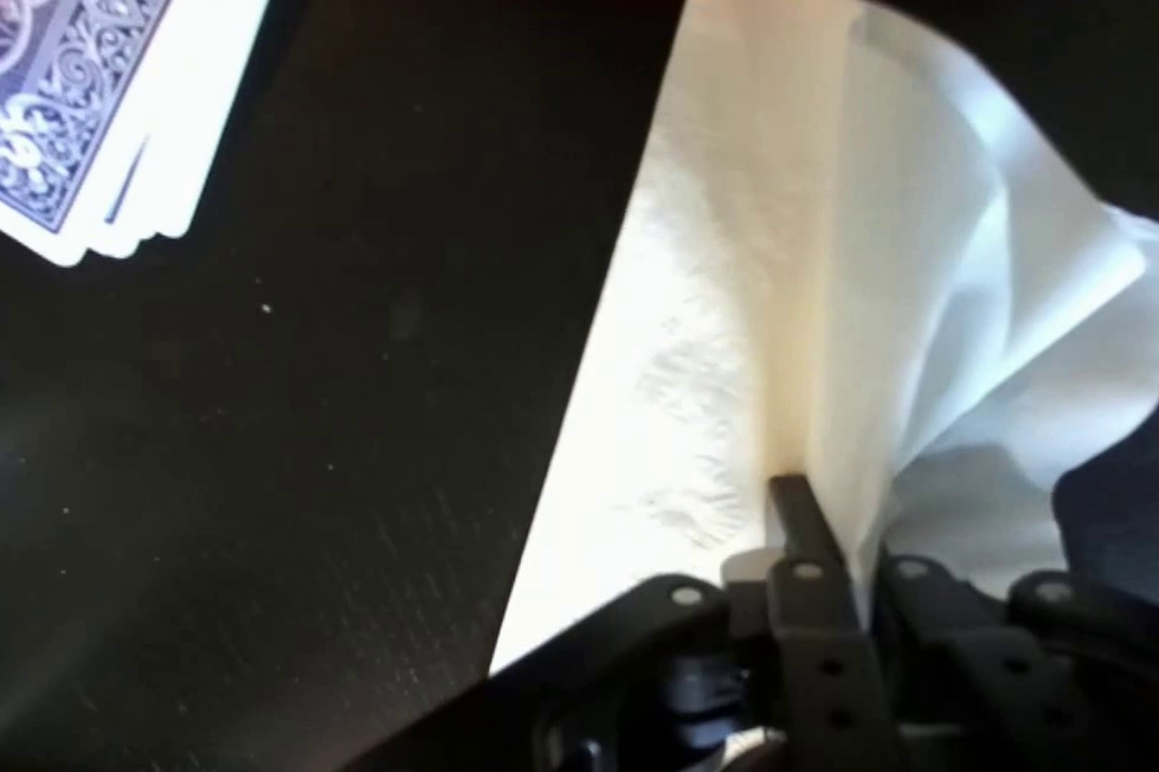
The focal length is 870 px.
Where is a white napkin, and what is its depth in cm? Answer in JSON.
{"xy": [887, 311], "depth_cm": 14.7}
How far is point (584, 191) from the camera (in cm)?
15.3
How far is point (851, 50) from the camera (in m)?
0.139
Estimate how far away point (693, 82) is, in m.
0.143
